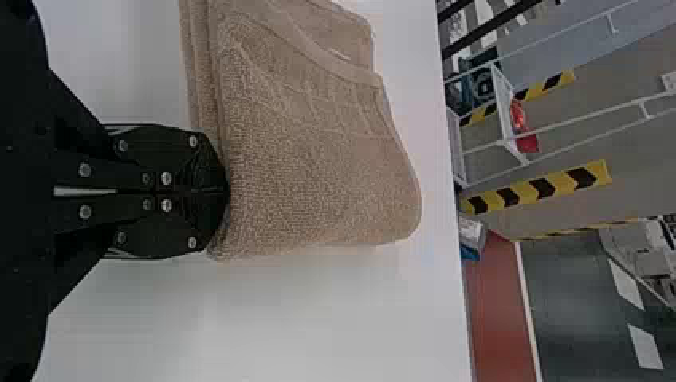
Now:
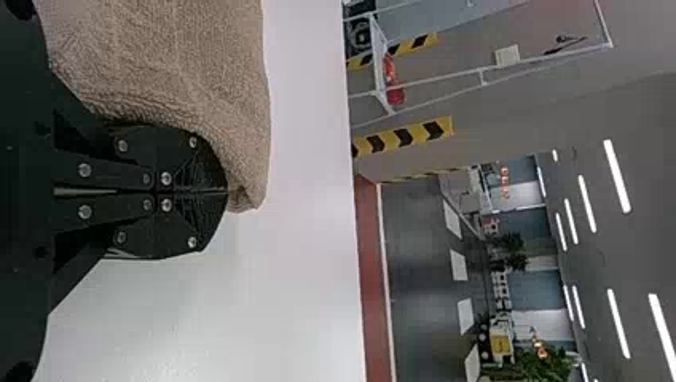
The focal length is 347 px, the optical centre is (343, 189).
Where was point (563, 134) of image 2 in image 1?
out of view
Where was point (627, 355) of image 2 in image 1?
out of view
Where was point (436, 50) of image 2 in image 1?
[574, 87]
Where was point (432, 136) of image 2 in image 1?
[582, 184]
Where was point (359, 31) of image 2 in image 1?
[481, 81]
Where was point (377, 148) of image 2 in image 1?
[509, 202]
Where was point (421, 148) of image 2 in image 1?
[570, 199]
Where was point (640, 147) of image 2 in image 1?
out of view
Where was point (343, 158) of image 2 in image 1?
[446, 225]
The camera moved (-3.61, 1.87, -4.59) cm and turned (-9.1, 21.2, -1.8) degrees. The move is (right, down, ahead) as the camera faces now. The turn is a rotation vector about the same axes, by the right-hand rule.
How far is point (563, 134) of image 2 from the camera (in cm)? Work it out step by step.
Match in image 1: out of view, so can't triangulate
Depth: about 222.4 cm
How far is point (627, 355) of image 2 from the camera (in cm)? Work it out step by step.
Match in image 1: out of view, so can't triangulate
Depth: about 656.4 cm
